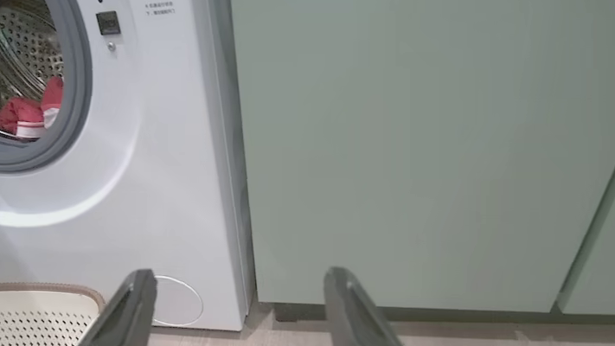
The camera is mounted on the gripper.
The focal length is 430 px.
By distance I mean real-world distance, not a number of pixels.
From the spot at pixel 45,52 to the spot at pixel 605,96 it is 72.9 cm.
The spot at pixel 389,213 appears at a camera distance of 56.4 cm.
Relative to the camera, the spot at pixel 108,216 sits at a depth of 56.0 cm.
From the lens, the spot at pixel 45,52 is about 63.9 cm away.
Looking at the spot at pixel 3,34 and the spot at pixel 605,96, what sits nearer the lens is the spot at pixel 605,96.
The straight-line distance between the spot at pixel 437,199 and the spot at pixel 3,34 is 66.9 cm.
The spot at pixel 495,267 has a depth from the camera of 60.1 cm.
The direct distance between the spot at pixel 108,216 and the spot at pixel 389,213 works out to 38.0 cm.
